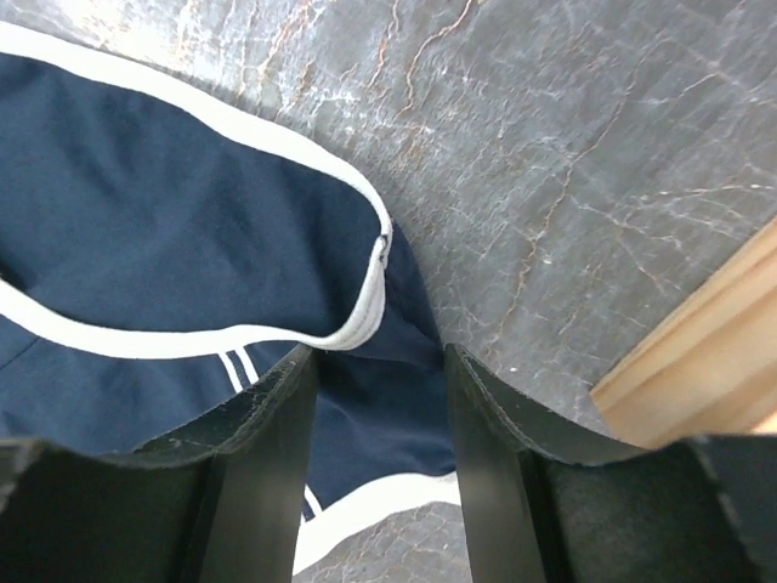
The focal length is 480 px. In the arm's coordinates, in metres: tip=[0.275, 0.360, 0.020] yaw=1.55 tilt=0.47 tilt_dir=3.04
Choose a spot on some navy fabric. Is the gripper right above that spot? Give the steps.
Navy fabric: at (143, 221)
Spot straight below the gripper: (379, 354)
Error right in the image ≈ -0.069 m
Error up in the image ≈ 0.043 m
Image right, in the arm's axes = (cos(yaw), sin(yaw)) = (cos(1.55), sin(1.55)) = (0.021, 1.000)
Image up, in the arm's axes = (-sin(yaw), cos(yaw)) = (-1.000, 0.021)
Move = error right * image right + error up * image up = -0.069 * (0.021, 1.000) + 0.043 * (-1.000, 0.021) = (-0.044, -0.068) m
Target = tip + move = (0.275, 0.360) + (-0.044, -0.068) = (0.231, 0.292) m
Length of the move = sqrt((-0.044)^2 + (-0.068)^2) = 0.081 m
Lined up (within 0.02 m)? 0.081 >= 0.02, so no
